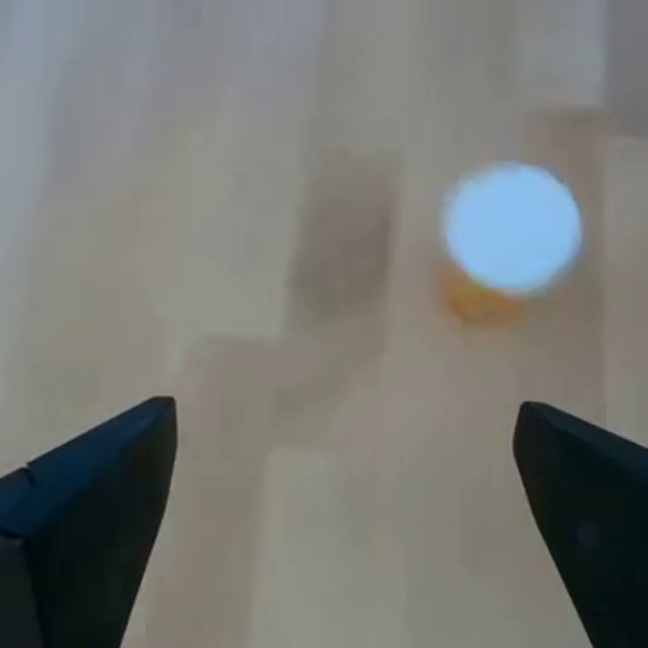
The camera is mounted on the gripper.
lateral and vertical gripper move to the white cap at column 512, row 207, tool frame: right by 6.4 centimetres; up by 2.7 centimetres
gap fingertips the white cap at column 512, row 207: 12.6 centimetres
